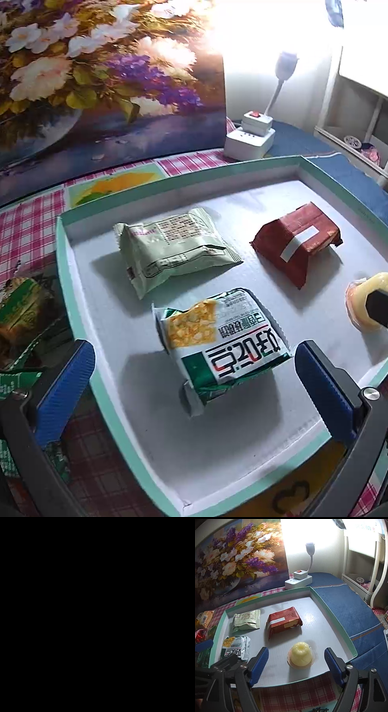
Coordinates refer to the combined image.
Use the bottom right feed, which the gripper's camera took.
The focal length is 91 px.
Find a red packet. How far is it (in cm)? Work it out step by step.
Position in the image: (283, 621)
Edge pixels: (267, 628), (298, 614)
Apparent size = sqrt((298 - 267)**2 + (628 - 614)**2) = 34 px
True size ~ 7.2 cm
Depth = focal length * true size / apparent size = 91 * 7.2 / 34 = 19.3 cm
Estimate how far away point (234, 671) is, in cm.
6.3
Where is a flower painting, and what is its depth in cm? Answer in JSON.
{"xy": [234, 560], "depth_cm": 24.1}
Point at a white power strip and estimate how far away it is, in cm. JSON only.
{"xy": [298, 580], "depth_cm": 30.3}
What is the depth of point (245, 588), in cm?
31.9
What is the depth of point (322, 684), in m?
0.12
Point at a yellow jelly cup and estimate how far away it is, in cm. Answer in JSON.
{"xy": [301, 657], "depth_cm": 12.6}
